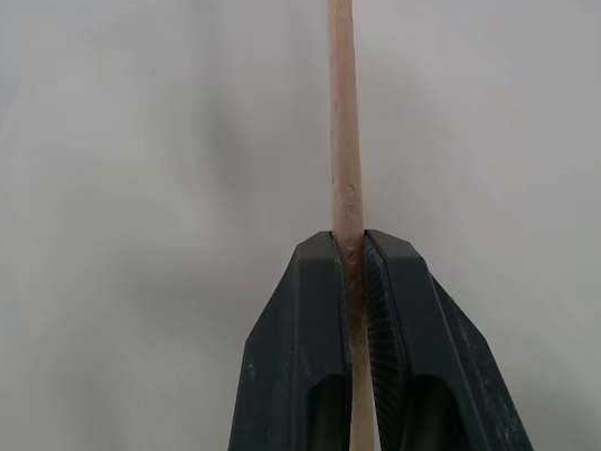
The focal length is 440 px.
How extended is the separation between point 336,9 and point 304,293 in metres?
0.069

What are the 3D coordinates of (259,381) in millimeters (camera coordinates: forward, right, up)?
(61, -6, -21)

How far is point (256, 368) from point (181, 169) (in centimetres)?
9.8

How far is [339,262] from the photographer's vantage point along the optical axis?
0.076 metres

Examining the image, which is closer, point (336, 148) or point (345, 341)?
point (345, 341)

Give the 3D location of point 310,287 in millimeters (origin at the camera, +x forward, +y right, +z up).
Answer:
(70, 2, -10)

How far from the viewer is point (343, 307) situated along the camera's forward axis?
0.067 meters

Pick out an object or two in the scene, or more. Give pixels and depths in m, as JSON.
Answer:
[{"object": "stick", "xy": [340, 109], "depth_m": 0.098}]

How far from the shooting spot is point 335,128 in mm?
98

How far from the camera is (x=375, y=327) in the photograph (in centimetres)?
7.6

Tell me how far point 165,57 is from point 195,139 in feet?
0.127

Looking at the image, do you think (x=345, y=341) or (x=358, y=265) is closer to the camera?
(x=345, y=341)

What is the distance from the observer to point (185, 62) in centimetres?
16.1

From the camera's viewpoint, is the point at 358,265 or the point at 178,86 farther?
the point at 178,86

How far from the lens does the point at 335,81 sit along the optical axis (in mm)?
99

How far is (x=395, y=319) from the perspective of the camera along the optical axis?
66 millimetres

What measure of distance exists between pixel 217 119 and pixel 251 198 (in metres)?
0.034

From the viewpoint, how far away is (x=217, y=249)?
0.435 ft
